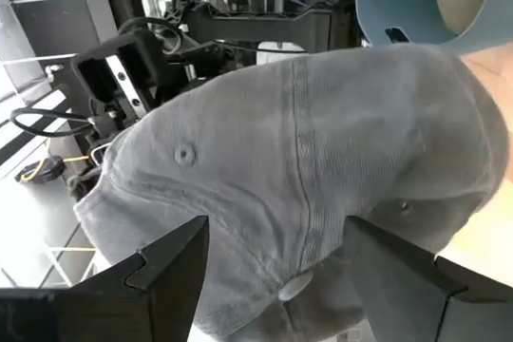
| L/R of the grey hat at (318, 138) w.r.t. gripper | right |
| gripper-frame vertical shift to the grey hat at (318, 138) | up: 30 millimetres |
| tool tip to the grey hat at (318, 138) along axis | 10 millimetres |
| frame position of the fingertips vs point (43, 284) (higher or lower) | higher |
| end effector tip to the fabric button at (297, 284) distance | 25 millimetres |
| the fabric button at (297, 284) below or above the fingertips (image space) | below |
